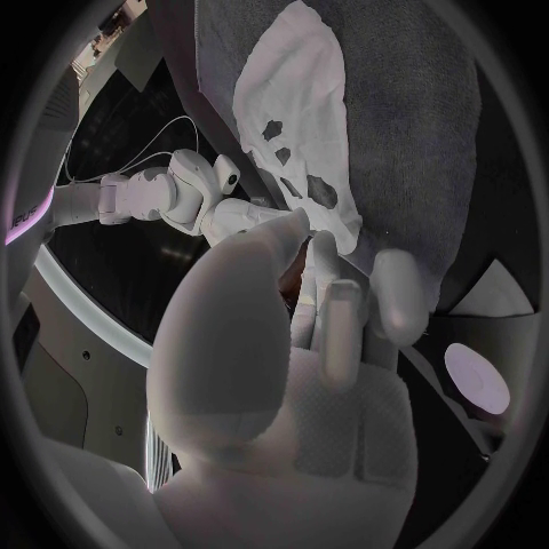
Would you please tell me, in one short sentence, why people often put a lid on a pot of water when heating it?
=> A lid traps the heat, so the water boils faster.
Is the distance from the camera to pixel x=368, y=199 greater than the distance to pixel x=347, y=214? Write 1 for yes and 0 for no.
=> 0
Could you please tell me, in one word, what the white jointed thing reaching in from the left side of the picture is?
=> Arm
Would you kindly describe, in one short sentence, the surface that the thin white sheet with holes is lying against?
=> It is lying against a dark grey, towel-like fabric.
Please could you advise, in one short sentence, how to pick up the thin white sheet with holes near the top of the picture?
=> Pinch it gently by its edge and lift slowly so that it doesn't tear.
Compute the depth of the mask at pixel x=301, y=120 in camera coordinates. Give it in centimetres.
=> roughly 9.9 cm
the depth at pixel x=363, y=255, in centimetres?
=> roughly 17.4 cm
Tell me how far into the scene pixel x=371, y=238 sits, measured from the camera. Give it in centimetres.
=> roughly 13.5 cm
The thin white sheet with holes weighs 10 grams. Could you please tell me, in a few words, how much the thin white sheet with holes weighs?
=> 10 grams
